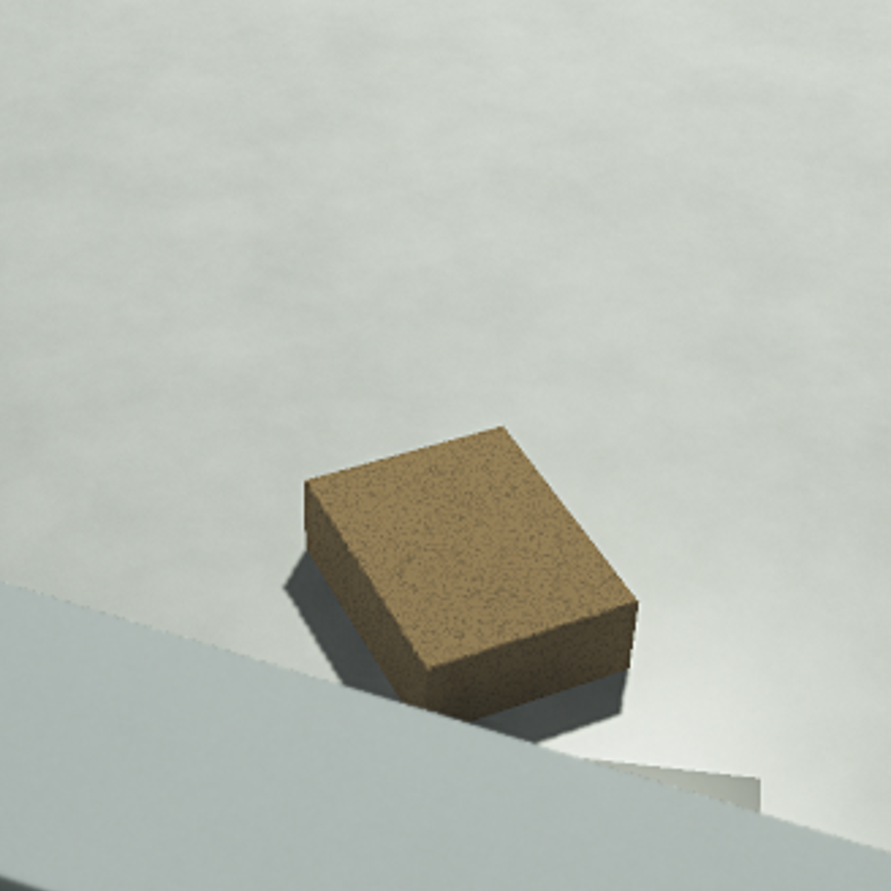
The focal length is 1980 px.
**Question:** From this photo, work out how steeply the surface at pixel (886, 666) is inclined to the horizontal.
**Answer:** Roughly 0 degrees

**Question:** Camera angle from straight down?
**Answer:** Roughly 50 degrees

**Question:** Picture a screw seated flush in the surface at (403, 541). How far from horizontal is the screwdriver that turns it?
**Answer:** Roughly 90 degrees

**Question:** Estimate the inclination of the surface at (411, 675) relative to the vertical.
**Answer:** Roughly 1 degree

